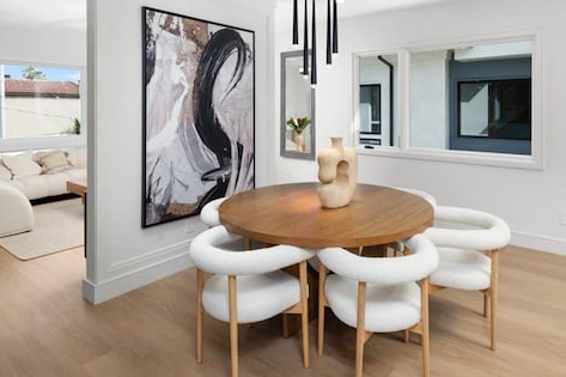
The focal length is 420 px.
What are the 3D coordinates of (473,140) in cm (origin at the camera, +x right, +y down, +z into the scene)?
(228, -58, 485)

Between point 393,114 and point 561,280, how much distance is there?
261 centimetres

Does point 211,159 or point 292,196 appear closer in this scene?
point 292,196

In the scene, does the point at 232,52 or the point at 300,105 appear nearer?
the point at 232,52

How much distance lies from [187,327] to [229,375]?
0.62 metres

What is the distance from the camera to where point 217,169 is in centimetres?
392

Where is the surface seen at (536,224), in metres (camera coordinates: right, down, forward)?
(2.46, 0.35, 3.90)

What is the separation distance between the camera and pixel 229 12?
387 centimetres

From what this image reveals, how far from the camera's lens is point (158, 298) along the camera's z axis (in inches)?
126

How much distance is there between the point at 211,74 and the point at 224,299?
226cm

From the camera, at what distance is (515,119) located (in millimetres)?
4486

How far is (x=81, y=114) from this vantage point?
24.4 feet

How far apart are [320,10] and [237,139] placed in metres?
1.82

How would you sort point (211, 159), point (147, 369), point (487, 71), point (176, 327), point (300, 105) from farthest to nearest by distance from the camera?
point (300, 105) → point (487, 71) → point (211, 159) → point (176, 327) → point (147, 369)

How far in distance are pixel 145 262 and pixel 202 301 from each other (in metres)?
1.43

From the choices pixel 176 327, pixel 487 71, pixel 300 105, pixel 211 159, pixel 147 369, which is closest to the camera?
pixel 147 369

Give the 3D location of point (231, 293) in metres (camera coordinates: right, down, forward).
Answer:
(-0.23, 0.48, 1.98)

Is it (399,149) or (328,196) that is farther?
(399,149)

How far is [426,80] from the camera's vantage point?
4927 mm

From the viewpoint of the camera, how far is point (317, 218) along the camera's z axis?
2.34 metres

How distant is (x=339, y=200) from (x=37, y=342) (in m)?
1.96

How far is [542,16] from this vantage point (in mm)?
3639

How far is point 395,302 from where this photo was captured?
1.97 meters
